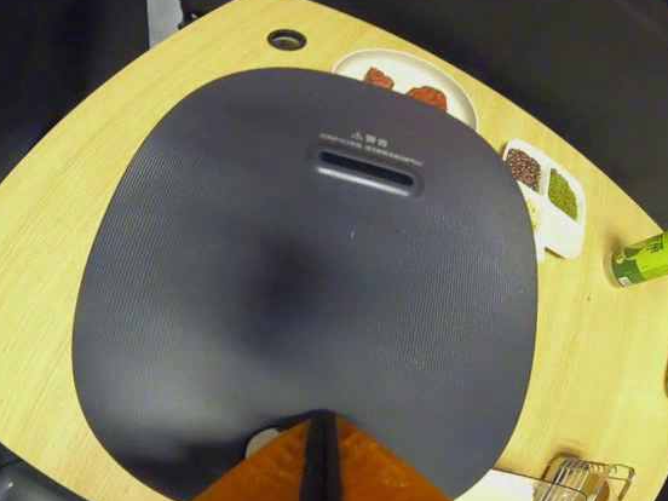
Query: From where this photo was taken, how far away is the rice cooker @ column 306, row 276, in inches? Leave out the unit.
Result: 6.4
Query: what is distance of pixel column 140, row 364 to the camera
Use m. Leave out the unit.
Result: 0.133
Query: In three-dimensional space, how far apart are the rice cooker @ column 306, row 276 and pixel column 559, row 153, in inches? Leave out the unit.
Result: 22.4
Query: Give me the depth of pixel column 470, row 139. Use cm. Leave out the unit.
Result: 21.3
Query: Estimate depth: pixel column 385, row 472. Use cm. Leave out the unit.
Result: 9.8
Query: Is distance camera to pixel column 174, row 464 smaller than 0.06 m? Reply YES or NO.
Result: NO
